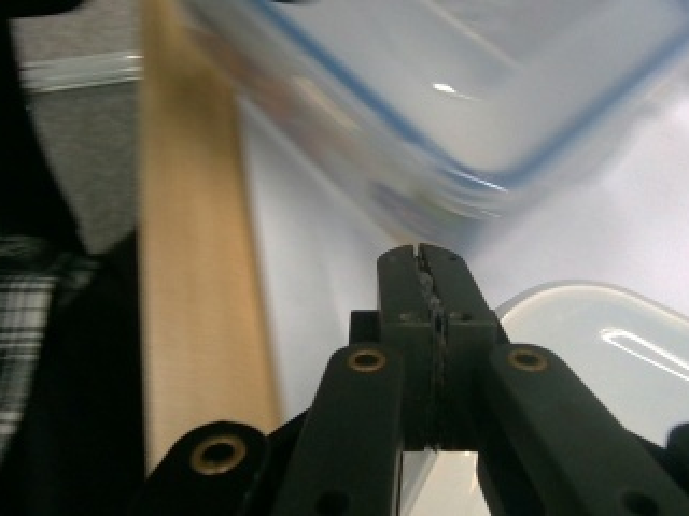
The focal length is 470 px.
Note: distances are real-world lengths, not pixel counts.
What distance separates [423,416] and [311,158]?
0.137 m

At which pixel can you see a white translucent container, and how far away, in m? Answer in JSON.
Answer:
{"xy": [672, 364], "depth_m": 0.163}

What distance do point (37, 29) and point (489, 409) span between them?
1.485 metres

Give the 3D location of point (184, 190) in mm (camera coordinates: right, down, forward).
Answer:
(-70, -30, 211)

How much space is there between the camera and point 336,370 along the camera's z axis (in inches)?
2.75

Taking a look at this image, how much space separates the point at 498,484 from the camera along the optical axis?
67mm

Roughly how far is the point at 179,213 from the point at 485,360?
16.5 cm

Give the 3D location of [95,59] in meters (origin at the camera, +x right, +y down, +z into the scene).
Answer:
(-0.584, -0.470, 1.138)

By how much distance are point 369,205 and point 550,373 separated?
0.394 feet

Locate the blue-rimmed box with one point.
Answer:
[479, 87]

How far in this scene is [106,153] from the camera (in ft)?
3.405

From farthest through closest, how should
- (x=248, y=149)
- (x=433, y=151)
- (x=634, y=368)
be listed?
1. (x=248, y=149)
2. (x=634, y=368)
3. (x=433, y=151)

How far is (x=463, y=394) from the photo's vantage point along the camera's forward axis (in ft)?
0.258

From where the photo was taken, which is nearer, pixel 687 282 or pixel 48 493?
pixel 687 282

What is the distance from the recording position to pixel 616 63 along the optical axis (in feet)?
0.429

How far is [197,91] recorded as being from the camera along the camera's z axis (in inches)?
9.36

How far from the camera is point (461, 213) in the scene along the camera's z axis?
115 mm

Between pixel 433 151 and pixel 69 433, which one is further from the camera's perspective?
pixel 69 433

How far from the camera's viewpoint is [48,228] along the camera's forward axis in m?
0.319
